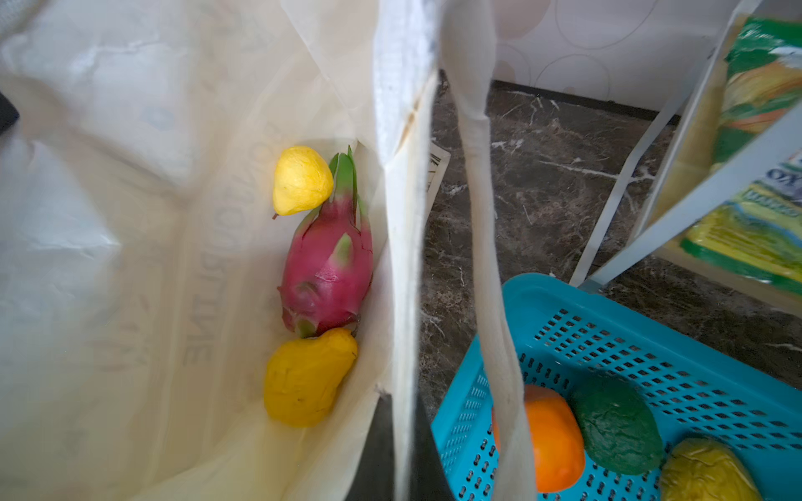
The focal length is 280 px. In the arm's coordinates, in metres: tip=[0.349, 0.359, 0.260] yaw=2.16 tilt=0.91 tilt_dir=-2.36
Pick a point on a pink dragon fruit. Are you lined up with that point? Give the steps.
Pink dragon fruit: pixel (330, 264)
Going straight down, the gripper lands at: (448, 388)
Offset right in the picture ≈ -0.071 m
Offset up in the picture ≈ 0.083 m
Picture right, in the arm's axes = (cos(yaw), sin(yaw)) = (cos(2.16), sin(2.16)) = (-0.556, 0.831)
Picture up, in the arm's axes = (-sin(yaw), cos(yaw)) = (-0.831, -0.556)
Move = offset right × picture right + offset up × picture up = -0.071 × (-0.556, 0.831) + 0.083 × (-0.831, -0.556) = (-0.029, -0.105) m
New position = tip + move = (0.349, 0.359) + (-0.029, -0.105) = (0.320, 0.254) m
Length of the move = √((-0.029)² + (-0.105)²) = 0.109 m
Lined up (within 0.02 m)? 0.109 ≥ 0.02, so no
